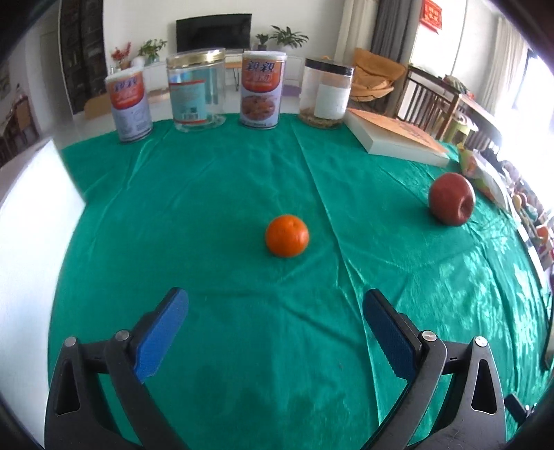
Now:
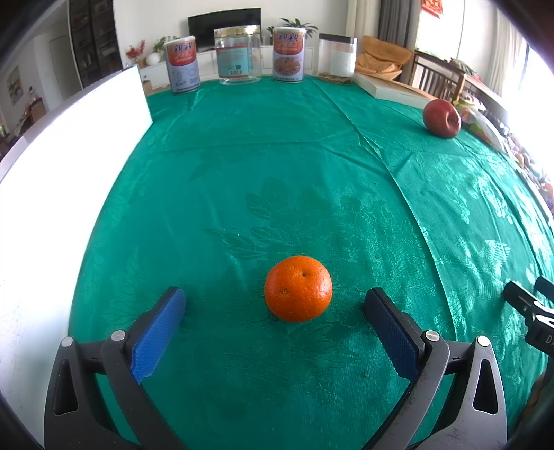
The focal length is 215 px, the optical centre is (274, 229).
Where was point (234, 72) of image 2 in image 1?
[189, 116]
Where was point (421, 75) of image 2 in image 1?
[413, 92]
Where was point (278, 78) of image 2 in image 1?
[245, 122]
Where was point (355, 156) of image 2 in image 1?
[323, 315]
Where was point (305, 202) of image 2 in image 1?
[243, 408]
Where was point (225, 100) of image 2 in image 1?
[168, 171]
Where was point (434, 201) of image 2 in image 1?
hidden
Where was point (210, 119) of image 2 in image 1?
[142, 217]
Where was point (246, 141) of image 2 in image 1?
[176, 282]
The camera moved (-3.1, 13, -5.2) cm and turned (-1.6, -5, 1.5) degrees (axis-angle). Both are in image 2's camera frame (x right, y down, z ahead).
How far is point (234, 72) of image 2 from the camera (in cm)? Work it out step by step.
Same point in image 1: (189, 116)
Lens distortion: too large to triangulate
Depth ≈ 32.4 cm
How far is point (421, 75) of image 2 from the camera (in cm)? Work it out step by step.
Same point in image 1: (413, 92)
Lens distortion: too large to triangulate
Depth ≈ 135.5 cm
